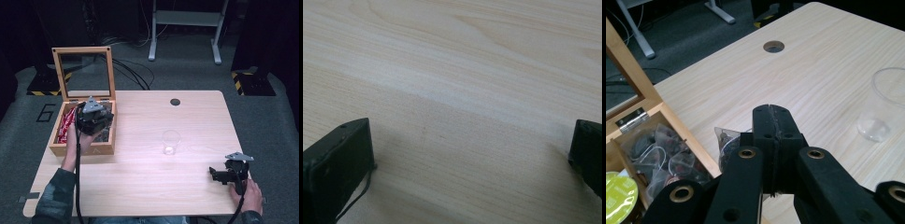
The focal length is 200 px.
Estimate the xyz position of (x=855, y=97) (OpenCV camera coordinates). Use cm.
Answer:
(17.8, -2.6, 36.5)

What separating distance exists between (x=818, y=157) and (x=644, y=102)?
0.890 ft

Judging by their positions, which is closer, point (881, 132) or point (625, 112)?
point (625, 112)

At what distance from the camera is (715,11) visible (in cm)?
204.2

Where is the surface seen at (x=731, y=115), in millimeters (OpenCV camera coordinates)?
(-42, 6, 360)

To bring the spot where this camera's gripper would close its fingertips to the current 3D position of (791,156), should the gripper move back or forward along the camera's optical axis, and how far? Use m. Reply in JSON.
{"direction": "back", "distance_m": 0.030}

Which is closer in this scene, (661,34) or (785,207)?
(785,207)

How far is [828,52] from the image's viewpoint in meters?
0.45

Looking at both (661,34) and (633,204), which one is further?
(661,34)

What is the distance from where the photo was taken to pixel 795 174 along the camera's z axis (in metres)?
0.09

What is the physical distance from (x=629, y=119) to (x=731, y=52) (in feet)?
0.92

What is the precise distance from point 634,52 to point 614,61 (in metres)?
1.78

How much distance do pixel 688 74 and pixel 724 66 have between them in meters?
0.08

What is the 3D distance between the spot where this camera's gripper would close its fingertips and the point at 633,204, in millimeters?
171

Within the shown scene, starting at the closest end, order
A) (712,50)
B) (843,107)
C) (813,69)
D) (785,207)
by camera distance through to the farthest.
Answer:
(785,207)
(843,107)
(813,69)
(712,50)

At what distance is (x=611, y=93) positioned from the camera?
1.43 metres

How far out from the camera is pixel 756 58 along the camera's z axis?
45.7 cm

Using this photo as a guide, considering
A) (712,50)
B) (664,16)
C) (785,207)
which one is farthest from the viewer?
(664,16)

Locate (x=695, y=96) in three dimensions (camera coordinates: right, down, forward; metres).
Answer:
(-0.118, -0.030, 0.395)

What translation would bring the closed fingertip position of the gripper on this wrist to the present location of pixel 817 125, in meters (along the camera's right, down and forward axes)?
(0.094, 0.015, 0.220)

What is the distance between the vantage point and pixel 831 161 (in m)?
0.07

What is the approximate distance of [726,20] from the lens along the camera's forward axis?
6.302 ft

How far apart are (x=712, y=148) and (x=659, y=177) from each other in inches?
3.95

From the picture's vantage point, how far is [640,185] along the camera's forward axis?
22.0 centimetres

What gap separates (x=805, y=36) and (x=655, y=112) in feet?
1.28

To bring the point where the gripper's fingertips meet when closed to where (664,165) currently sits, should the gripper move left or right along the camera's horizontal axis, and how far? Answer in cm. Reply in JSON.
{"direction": "left", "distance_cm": 11.9}

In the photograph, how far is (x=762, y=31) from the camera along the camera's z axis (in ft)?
1.73
